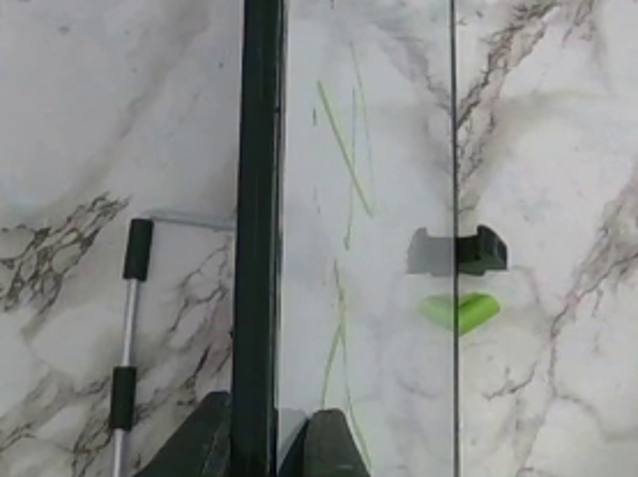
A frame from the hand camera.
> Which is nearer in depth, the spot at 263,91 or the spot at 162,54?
Pretty sure it's the spot at 263,91.
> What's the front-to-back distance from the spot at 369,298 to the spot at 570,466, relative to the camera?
238 millimetres more distance.
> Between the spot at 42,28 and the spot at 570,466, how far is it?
Best guess: 320 millimetres.
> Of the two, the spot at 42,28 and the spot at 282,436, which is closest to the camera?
The spot at 282,436 is nearer the lens.
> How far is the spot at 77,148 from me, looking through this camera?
Roughly 393 millimetres.
